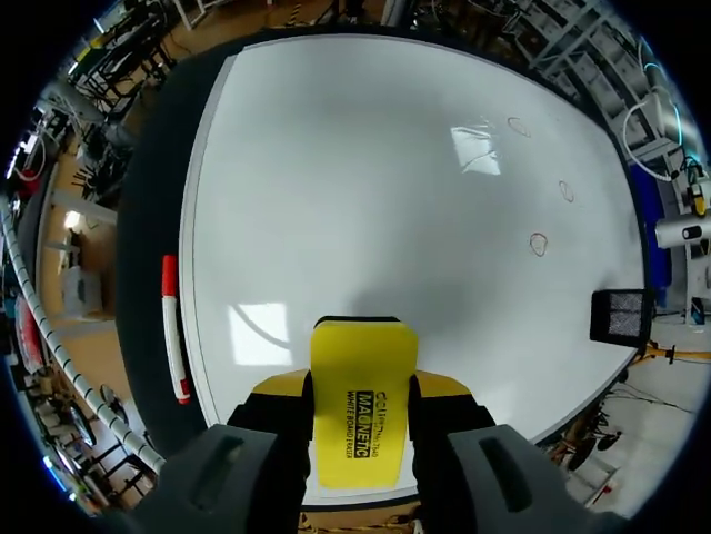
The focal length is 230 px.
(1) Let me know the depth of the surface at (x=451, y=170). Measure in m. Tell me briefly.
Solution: Looks like 0.195 m.
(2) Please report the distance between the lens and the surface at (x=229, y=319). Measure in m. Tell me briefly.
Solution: Close to 0.168 m.
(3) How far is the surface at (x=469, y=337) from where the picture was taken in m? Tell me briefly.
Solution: Roughly 0.186 m.
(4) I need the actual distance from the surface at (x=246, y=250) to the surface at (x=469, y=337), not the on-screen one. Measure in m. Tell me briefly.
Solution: Roughly 0.203 m.
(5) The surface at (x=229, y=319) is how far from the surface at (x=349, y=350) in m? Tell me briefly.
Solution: Around 0.126 m.
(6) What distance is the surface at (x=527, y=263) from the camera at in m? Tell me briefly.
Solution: Maybe 0.197 m.
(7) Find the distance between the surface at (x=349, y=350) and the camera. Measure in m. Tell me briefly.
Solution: That's 0.095 m.
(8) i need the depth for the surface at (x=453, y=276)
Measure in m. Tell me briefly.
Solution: Close to 0.187 m.
